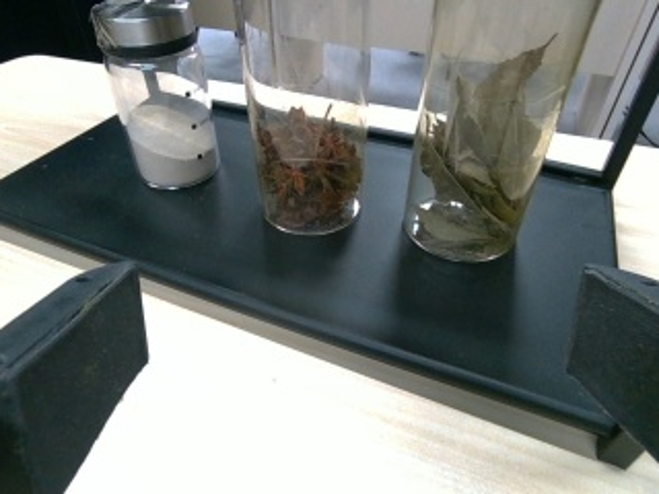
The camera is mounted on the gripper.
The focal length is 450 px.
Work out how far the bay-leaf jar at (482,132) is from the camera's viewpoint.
Approximately 7.9 in.
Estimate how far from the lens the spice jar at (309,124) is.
I'd estimate 8.6 in.
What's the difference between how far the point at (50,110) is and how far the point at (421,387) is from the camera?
My estimate is 8.8 in.
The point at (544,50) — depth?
Estimated at 6.9 in.
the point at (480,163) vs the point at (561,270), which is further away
The point at (561,270), I'd say.
